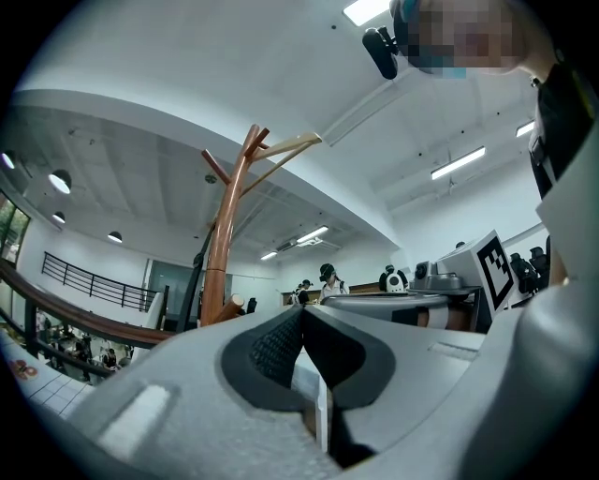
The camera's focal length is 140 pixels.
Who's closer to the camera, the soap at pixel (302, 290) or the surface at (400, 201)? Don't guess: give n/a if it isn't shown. n/a
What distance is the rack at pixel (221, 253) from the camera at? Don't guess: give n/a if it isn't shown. 0.22 m
